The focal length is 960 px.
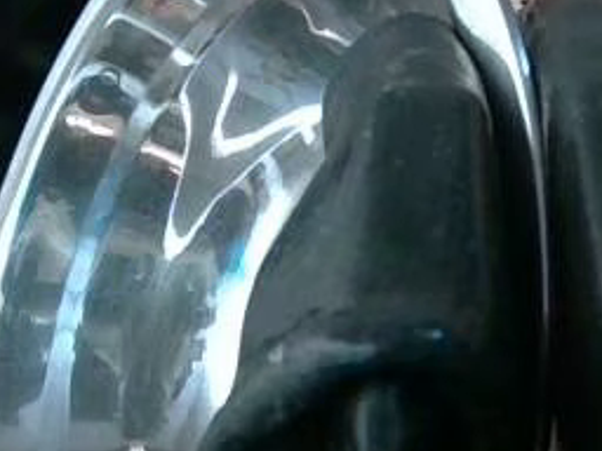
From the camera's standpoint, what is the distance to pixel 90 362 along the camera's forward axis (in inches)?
8.02

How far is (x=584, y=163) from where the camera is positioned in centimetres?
6.5

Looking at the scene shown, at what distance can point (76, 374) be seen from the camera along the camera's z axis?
20.4 centimetres

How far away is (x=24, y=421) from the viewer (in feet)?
0.659

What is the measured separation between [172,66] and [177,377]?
0.200ft

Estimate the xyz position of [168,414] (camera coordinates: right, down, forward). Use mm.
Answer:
(-25, 37, 199)

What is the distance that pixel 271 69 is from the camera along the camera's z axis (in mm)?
175

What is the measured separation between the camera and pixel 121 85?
0.189 metres

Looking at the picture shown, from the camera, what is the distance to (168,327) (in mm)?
199

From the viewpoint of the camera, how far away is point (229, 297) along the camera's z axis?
7.58 inches

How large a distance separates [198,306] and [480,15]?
0.404ft

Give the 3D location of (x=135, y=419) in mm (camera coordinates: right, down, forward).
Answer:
(-32, 37, 200)

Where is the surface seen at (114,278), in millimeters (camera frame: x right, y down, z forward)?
(-37, 10, 203)

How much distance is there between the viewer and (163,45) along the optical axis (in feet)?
0.597
